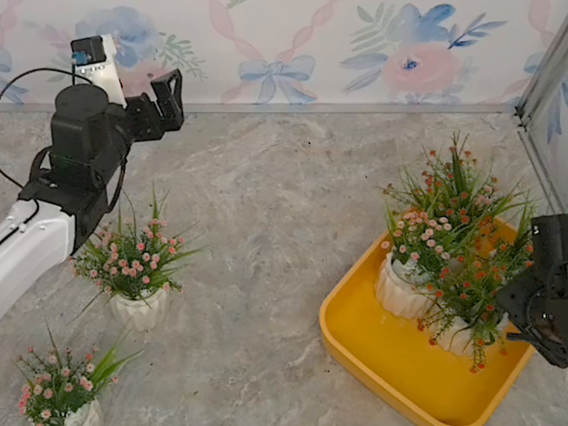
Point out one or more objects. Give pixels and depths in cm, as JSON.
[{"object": "yellow storage box", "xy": [416, 373], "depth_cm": 82.4}, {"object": "potted plant pink front", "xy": [55, 380], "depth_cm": 74.6}, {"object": "potted plant pink flowers", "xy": [131, 262], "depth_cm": 84.1}]
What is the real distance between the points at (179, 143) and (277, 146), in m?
0.183
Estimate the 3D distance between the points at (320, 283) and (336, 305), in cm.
10.0
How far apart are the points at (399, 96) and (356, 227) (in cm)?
33.2
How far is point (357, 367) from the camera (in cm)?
83.7
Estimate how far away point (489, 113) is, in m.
1.225
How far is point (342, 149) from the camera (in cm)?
116.6
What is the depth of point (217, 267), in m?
1.010
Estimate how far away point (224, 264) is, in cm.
101.5
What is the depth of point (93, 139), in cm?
66.2
